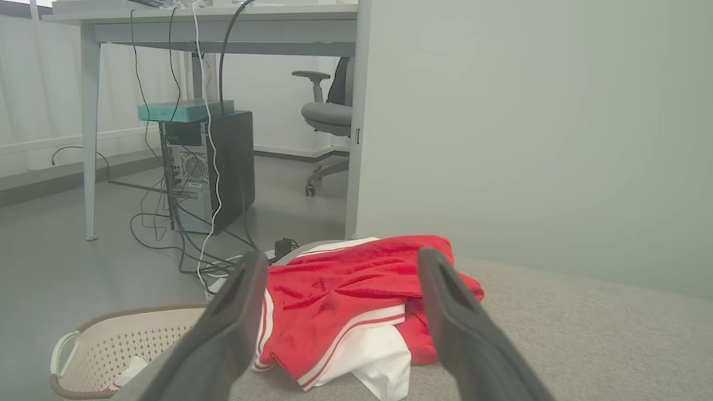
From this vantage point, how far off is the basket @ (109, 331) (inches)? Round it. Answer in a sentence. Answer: Relative to the camera, the basket @ (109, 331) sits at a depth of 28 in.
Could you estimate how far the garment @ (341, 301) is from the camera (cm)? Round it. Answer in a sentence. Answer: The garment @ (341, 301) lies at roughly 32 cm from the camera.
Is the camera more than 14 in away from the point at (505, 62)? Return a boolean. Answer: True
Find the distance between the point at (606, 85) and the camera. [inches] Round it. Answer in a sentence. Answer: Measured from the camera, the point at (606, 85) is 28 in away.
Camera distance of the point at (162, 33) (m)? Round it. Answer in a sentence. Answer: The range from the camera to the point at (162, 33) is 1.05 m.
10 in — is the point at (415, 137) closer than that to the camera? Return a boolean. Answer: False
